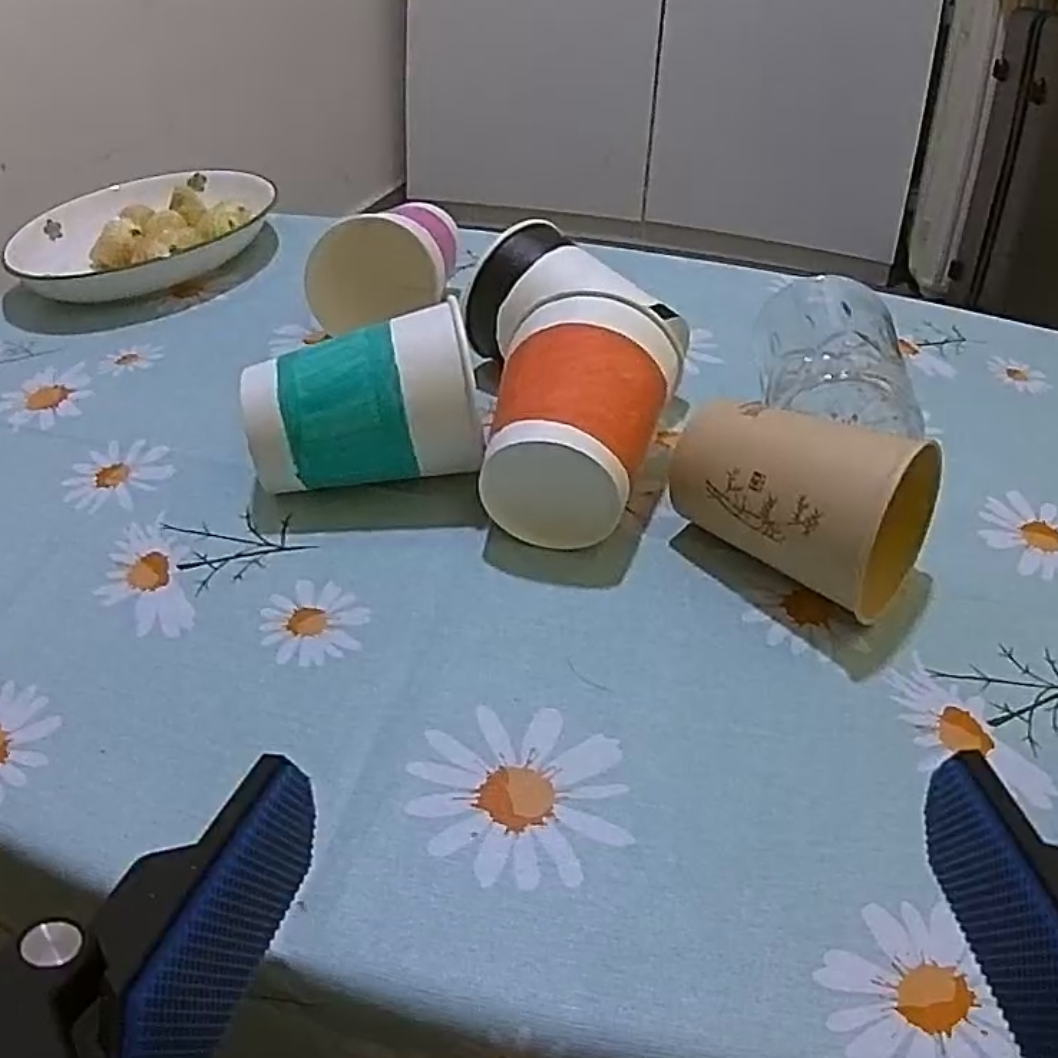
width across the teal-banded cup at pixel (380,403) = 5.9 centimetres.
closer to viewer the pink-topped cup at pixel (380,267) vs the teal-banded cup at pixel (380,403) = The teal-banded cup.
